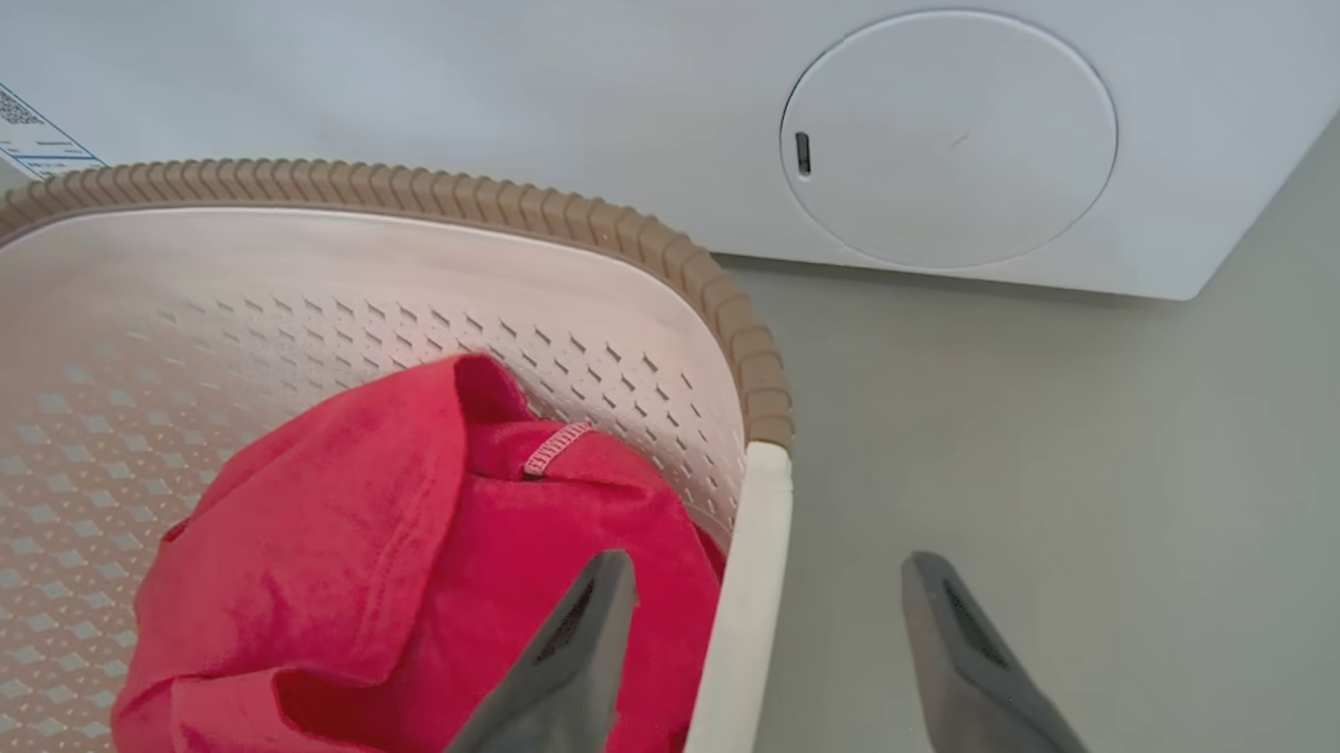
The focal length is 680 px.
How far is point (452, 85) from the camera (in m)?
0.242
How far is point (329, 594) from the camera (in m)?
0.212
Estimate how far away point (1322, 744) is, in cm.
24.1
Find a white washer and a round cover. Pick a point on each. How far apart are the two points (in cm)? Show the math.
White washer: pixel (566, 75), depth ≈ 22.9 cm
Round cover: pixel (948, 143), depth ≈ 22.9 cm
Gap across the image ≈ 13.3 cm
Depth gap = 22.9 − 22.9 = 0.0 cm
Total distance = √(gap across the image² + depth gap²) = √(13.3² + 0.0²) = 13.3 cm
